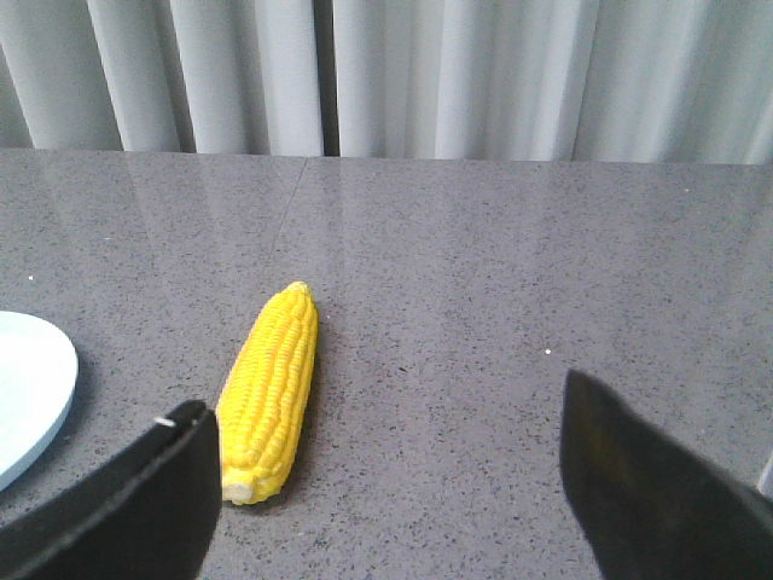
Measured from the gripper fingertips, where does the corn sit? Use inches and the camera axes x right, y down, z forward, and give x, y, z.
(-2.7, 1.4, 8.4)
